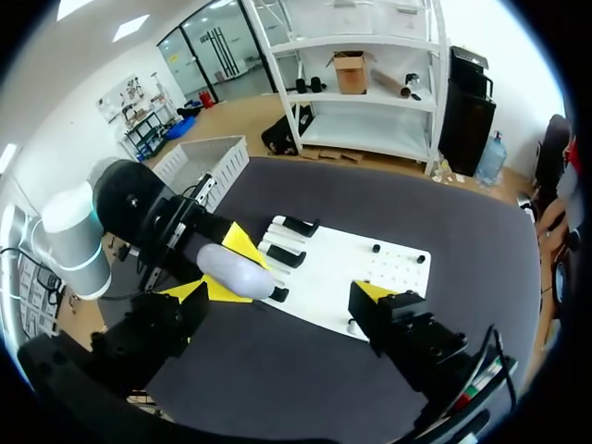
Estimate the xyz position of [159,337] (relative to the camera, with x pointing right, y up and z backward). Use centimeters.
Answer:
(-4.6, -4.5, -5.1)

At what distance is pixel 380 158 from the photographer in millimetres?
1421

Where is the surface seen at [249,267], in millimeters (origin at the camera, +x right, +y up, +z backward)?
(-22, -32, -117)

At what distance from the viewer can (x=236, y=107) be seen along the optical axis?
10.266ft

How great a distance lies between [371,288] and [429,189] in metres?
0.362

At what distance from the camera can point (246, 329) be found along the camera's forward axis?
0.272 m

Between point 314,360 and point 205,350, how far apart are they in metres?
0.185

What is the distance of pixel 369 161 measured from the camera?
1433 millimetres

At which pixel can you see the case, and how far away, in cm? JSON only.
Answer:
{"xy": [236, 271], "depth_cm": 11.5}

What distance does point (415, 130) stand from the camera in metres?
1.299

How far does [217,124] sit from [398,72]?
9.012 feet

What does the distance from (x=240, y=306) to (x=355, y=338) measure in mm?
190

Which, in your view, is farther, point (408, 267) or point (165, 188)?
point (408, 267)

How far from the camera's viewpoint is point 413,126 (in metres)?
1.338

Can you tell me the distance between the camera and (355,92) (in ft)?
3.322

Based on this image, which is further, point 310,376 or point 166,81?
point 166,81

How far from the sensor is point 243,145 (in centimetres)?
49.7

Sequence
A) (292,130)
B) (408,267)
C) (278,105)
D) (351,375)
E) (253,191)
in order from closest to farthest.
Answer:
(351,375), (408,267), (253,191), (292,130), (278,105)
